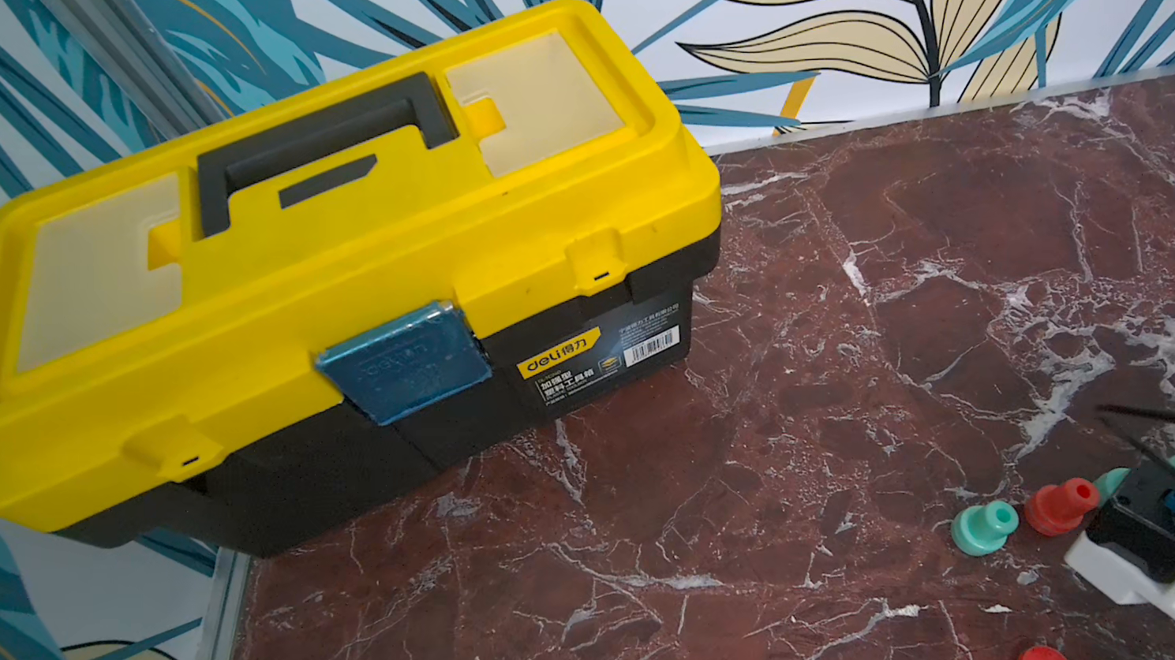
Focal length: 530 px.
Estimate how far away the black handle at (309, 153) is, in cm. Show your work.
Actual span ≈ 12.9 cm
Opposite edges: (198, 198), (443, 100)
Span in pixels = √((443 - 198)² + (198 - 100)²) = 264 px
Distance = focal length · actual span / span in pixels = 530 · 12.9 / 264 = 25.9 cm
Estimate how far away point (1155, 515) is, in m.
0.202
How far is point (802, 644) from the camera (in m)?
0.312
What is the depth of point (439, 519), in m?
0.365
